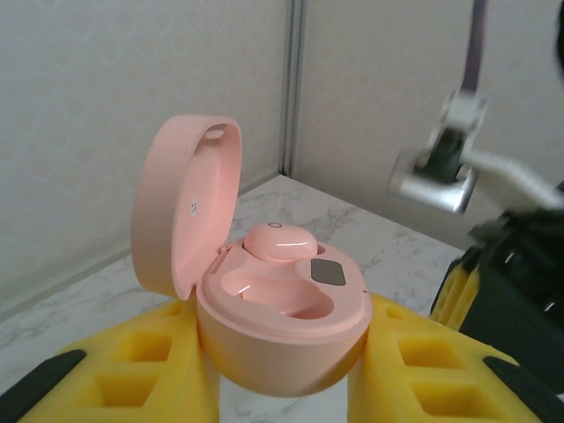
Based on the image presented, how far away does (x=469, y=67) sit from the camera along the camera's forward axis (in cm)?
16.5

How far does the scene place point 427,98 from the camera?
67.9 centimetres

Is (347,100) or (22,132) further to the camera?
(347,100)

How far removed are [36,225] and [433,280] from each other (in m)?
0.650

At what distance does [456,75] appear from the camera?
63.3 centimetres

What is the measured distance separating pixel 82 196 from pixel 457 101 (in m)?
0.555

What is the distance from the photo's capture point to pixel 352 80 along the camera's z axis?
0.762 m

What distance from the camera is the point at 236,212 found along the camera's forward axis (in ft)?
2.474

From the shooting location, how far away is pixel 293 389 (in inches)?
2.58

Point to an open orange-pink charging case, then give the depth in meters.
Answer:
[282,343], 0.060 meters

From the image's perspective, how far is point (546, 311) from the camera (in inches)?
5.69

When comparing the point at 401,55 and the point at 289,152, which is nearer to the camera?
the point at 401,55

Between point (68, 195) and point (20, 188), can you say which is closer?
point (20, 188)

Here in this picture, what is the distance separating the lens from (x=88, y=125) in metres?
0.509

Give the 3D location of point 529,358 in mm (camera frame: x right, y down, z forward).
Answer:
(105, 62, 144)

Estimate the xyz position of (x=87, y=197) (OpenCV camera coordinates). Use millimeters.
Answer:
(-312, -21, 553)

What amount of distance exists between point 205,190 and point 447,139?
0.126m

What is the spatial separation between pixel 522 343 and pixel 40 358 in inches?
20.80
